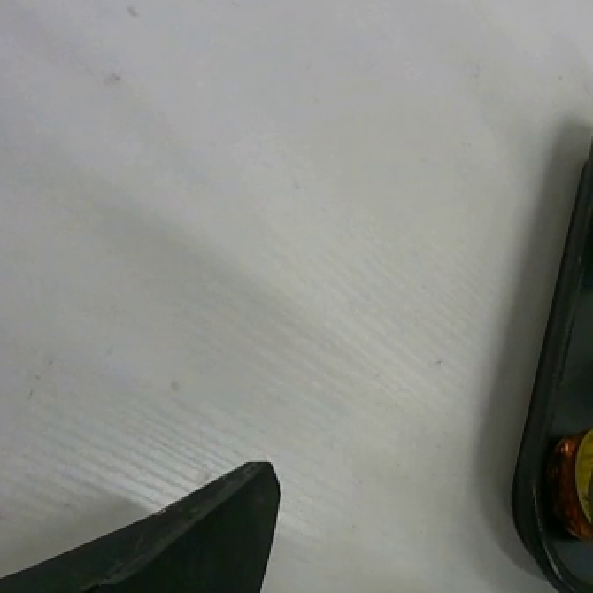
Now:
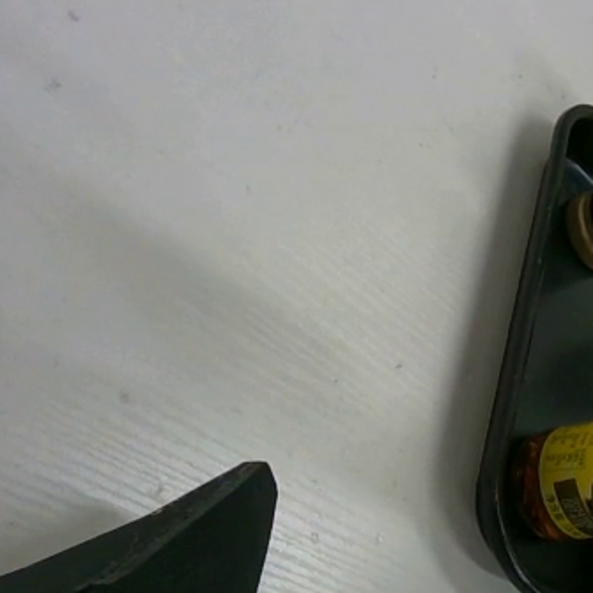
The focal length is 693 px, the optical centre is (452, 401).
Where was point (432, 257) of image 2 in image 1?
[472, 255]
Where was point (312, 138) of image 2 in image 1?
[357, 135]
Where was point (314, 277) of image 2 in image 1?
[357, 271]
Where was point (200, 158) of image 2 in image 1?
[250, 152]
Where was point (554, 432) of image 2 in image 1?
[592, 432]
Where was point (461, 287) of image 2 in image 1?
[499, 285]
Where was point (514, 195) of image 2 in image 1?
[552, 195]
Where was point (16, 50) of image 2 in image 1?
[79, 44]
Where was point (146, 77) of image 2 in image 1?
[199, 71]
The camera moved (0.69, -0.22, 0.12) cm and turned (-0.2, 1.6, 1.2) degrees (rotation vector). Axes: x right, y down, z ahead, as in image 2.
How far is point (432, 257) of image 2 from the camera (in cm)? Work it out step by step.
In image 1: (472, 255)
Lens distortion: small
Corrected for the turn = (472, 255) rotated by (0.2, -1.6, -1.2) degrees = (450, 252)
Parallax in x = 450 - 432 = 18 px
Pixels from centre = 450 - 452 = -2 px
Depth = (focal length * move right - pixels from centre * move ahead) / parallax = (693 * 0.69 - (-2) * 0.12) / 18 = (478.17 - (-0.24)) / 18 = 478.41 / 18 = 26.6 cm
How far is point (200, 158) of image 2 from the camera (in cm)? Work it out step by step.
In image 1: (250, 152)
Lens distortion: small
Corrected for the turn = (250, 152) rotated by (0.2, -1.6, -1.2) degrees = (223, 152)
Parallax in x = 223 - 200 = 23 px
Pixels from centre = 223 - 452 = -229 px
Depth = (focal length * move right - pixels from centre * move ahead) / parallax = (693 * 0.69 - (-229) * 0.12) / 23 = (478.17 - (-27.48)) / 23 = 505.65 / 23 = 22.0 cm
